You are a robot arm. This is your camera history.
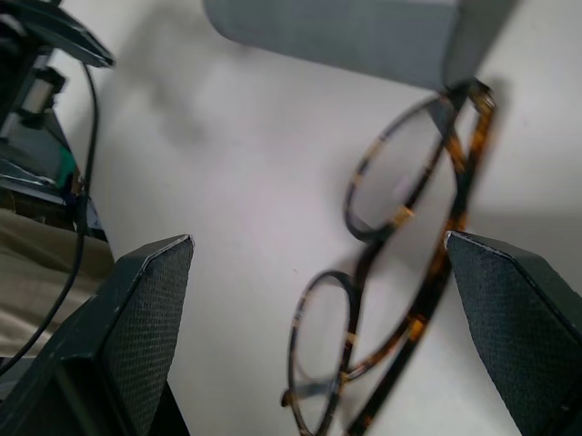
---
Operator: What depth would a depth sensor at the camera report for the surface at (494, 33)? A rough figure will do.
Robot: It's about 11cm away.
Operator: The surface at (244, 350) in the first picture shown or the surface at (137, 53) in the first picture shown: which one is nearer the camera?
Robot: That would be the surface at (244, 350) in the first picture shown.
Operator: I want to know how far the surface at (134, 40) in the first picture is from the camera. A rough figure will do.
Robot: Estimated at 29cm.
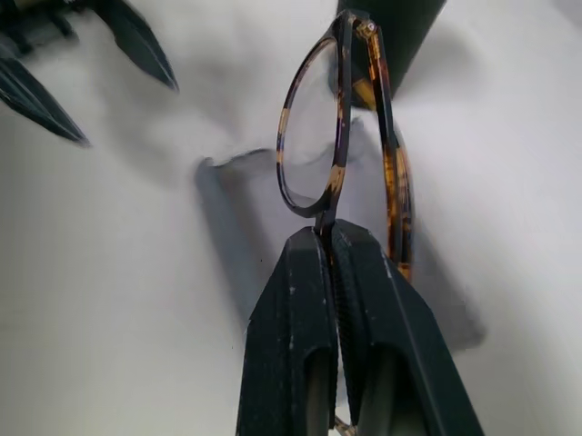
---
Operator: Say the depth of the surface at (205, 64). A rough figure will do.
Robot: 28cm, roughly.
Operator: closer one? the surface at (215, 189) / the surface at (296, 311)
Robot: The surface at (296, 311) is the nearer one.
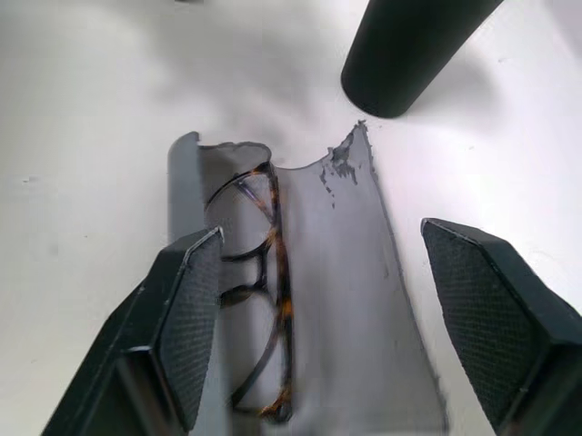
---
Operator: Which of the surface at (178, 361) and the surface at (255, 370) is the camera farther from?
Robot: The surface at (255, 370), I'd say.
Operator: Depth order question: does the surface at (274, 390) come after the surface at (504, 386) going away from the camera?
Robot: Yes.
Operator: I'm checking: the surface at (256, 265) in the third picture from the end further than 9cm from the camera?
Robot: Yes.
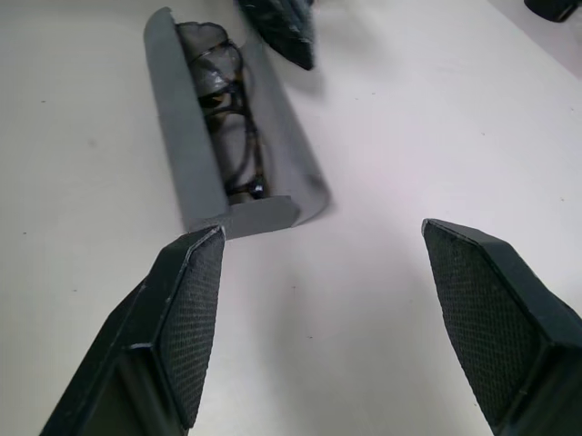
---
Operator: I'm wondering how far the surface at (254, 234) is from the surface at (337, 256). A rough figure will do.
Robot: Approximately 4cm.
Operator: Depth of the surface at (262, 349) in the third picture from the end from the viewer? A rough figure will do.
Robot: That's 6cm.
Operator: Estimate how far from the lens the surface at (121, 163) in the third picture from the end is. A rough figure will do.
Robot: 23cm.
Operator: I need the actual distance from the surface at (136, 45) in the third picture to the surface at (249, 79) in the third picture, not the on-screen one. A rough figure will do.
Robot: Close to 7cm.
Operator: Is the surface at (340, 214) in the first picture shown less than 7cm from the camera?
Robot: No.
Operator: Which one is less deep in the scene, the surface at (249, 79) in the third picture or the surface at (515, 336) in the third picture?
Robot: Going with the surface at (515, 336) in the third picture.
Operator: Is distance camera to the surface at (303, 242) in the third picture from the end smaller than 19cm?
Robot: Yes.
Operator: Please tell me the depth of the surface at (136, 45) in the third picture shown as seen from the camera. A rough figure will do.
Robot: Somewhere near 23cm.
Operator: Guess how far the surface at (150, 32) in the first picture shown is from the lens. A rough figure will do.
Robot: Around 27cm.
